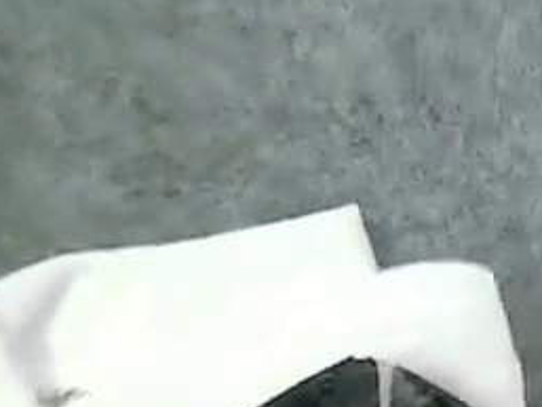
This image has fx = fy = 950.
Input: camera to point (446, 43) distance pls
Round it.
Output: 16 centimeters
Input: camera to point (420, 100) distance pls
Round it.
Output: 16 centimeters
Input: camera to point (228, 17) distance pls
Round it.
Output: 16 centimeters
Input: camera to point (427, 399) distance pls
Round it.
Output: 13 centimeters
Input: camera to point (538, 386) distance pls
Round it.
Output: 16 centimeters
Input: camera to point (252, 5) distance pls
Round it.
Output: 16 centimeters
